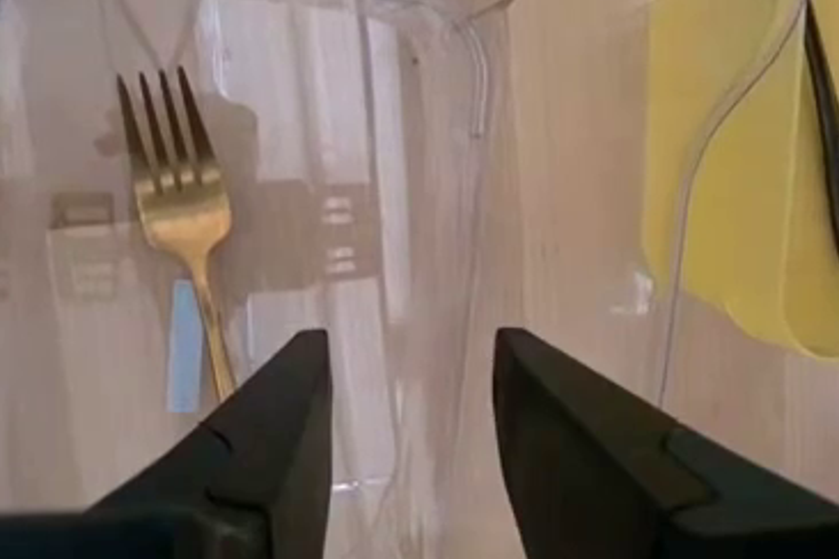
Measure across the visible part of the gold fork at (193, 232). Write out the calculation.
True size ≈ 2.3 cm
Edge pixels: (146, 242), (229, 226)
Size in the image = √((229 − 146)² + (242 − 226)²) = 85 px
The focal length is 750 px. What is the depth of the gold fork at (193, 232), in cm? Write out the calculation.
Depth = focal length × true size / size in the image = 750 × 2.3 / 85 = 20.3 cm
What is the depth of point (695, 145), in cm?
22.3
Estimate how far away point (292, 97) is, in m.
0.21
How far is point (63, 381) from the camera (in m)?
0.21
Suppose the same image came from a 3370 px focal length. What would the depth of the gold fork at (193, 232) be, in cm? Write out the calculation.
Depth = focal length × true size / size in the image = 3370 × 2.3 / 85 = 91.2 cm
